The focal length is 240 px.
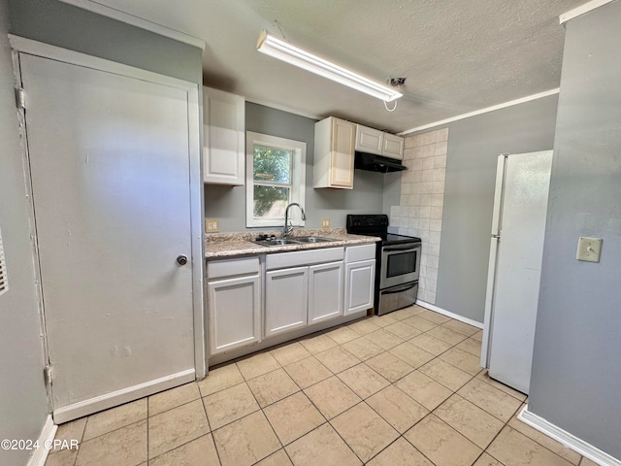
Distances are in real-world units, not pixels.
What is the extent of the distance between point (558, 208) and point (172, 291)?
94.5 inches

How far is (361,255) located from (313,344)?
1.04 m

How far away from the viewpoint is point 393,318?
9.53ft

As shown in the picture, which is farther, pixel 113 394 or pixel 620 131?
pixel 113 394

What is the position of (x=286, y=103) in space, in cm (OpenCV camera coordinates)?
(-25, -136, 257)

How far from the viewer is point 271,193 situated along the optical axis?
280cm

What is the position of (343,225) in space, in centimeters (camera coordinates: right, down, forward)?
(46, -10, 333)

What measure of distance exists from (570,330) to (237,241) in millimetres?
2491

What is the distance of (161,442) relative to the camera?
133cm

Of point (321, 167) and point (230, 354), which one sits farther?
point (321, 167)

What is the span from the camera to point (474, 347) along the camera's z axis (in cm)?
233

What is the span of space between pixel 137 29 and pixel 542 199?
8.97ft

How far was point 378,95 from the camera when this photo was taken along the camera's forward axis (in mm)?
1911

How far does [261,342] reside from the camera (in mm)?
2193

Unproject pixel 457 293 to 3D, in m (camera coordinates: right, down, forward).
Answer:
(1.73, 0.72, 2.88)

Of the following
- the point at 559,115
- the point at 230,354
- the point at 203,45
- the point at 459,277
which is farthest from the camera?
the point at 459,277

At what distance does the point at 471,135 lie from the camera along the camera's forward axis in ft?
8.96

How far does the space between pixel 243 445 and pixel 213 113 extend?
2294 mm

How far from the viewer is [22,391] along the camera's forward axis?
1.14m

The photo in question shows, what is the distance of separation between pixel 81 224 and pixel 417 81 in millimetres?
2601

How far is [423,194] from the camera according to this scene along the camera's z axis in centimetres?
319

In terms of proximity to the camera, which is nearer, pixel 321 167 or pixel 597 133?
pixel 597 133

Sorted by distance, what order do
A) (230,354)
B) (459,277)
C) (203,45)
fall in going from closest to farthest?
(203,45)
(230,354)
(459,277)
